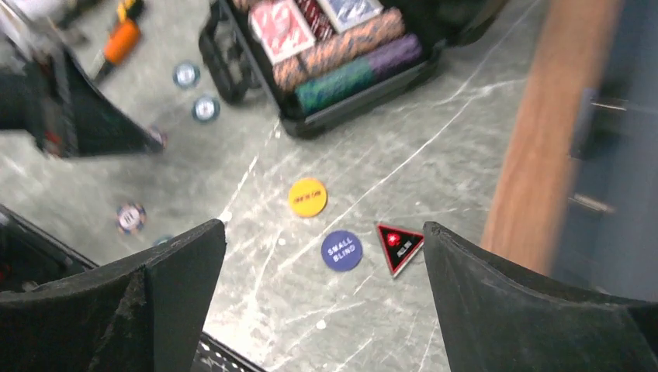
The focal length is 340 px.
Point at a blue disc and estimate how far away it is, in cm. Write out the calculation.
Position in the image: (341, 252)
Opposite edges: (321, 251), (362, 251)
Apparent size = 362 − 321 = 41 px
Actual size ≈ 4.9 cm
Distance from the camera = focal length × actual size / apparent size = 340 × 4.9 / 41 = 40.6 cm
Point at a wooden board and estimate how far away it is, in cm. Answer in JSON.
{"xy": [526, 212], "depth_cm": 38.6}
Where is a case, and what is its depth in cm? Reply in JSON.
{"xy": [448, 23], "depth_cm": 40.2}
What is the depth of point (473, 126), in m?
0.431
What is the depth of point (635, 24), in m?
0.439
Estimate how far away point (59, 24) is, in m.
0.512
